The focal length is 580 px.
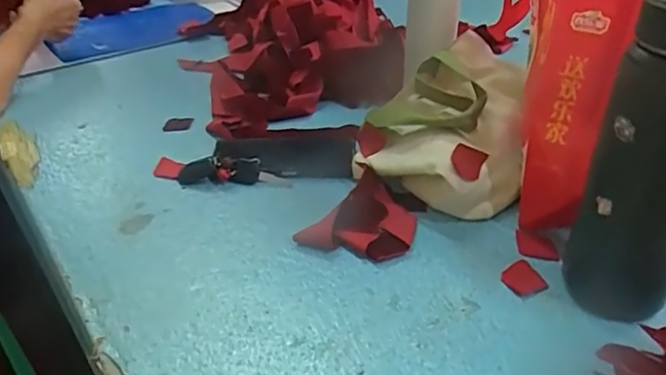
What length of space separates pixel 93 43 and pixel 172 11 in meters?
0.247

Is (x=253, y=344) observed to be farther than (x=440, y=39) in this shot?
No

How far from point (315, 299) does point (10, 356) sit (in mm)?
447

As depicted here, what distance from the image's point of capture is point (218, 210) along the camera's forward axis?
0.588 metres

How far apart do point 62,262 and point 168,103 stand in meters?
0.353

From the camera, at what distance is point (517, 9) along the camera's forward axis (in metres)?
0.706

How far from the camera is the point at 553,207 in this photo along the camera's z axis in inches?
20.67

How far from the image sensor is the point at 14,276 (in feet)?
3.021

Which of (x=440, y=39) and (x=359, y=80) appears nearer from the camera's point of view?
(x=440, y=39)

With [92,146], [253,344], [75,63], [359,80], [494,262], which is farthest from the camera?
[75,63]

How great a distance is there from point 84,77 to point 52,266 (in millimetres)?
481

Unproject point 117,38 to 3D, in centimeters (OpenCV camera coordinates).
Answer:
(-39.8, -27.6, 106.8)

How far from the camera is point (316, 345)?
0.436 metres

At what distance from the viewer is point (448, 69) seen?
0.684 metres

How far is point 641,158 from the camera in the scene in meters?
0.392

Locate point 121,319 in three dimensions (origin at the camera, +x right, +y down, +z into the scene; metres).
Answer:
(-0.169, 0.106, 0.460)

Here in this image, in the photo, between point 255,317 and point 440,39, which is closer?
point 255,317

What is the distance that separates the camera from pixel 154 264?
52.0cm

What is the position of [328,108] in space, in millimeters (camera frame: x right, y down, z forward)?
(-7, -108, 788)

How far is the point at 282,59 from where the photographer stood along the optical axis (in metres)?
0.868

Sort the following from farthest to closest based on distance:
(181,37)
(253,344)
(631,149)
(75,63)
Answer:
(181,37), (75,63), (253,344), (631,149)

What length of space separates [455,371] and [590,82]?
0.269 meters

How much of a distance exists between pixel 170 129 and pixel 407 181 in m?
0.330
